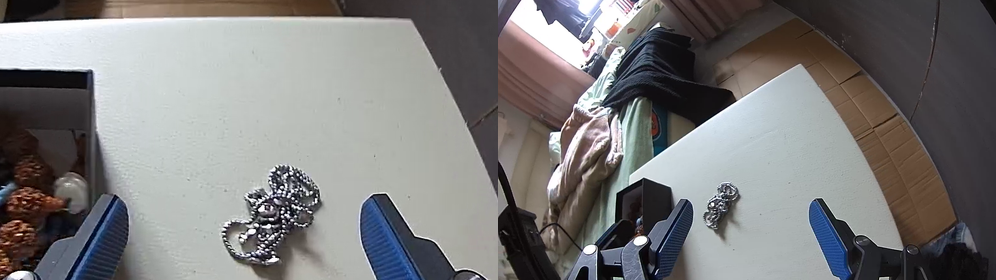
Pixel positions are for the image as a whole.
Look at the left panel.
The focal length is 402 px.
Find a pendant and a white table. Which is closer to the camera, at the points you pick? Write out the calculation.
Pendant: pixel (273, 222), depth ≈ 21.5 cm
White table: pixel (239, 97), depth ≈ 26.3 cm
Compare the depths: 21.5 < 26.3
Closer: pendant
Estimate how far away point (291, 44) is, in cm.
30.1
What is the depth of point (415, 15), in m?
0.779
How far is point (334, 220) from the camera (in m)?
0.231
